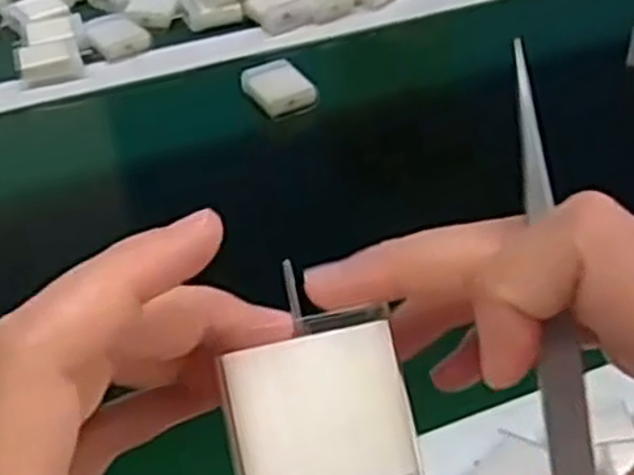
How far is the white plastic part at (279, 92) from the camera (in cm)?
66.9
